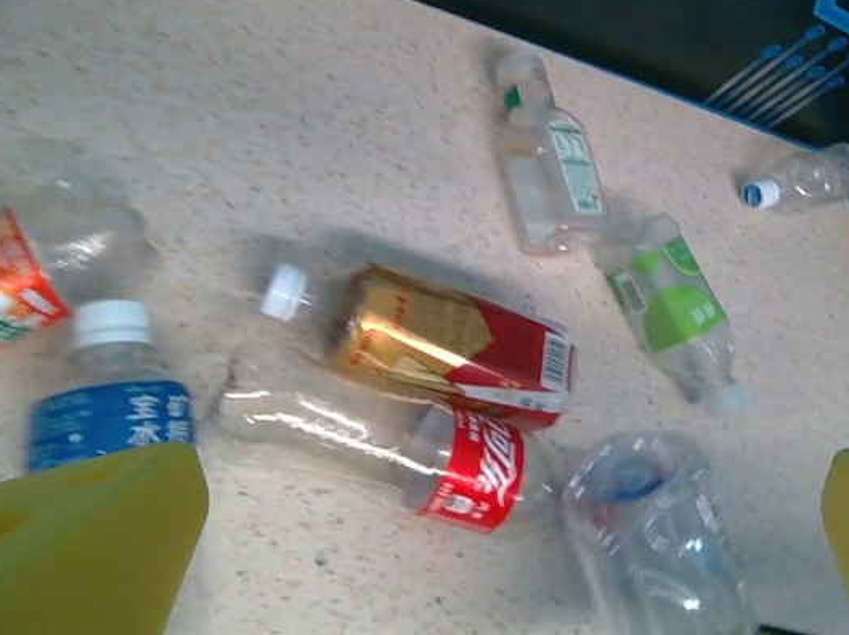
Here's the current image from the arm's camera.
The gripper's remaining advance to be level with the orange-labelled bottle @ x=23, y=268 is 15.8 centimeters.
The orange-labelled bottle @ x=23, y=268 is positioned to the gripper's left.
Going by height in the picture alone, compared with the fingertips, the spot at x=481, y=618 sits lower.
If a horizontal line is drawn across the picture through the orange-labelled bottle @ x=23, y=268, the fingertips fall below it.
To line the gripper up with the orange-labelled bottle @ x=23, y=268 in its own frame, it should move 20.7 centimeters to the left and 5.3 centimeters down.
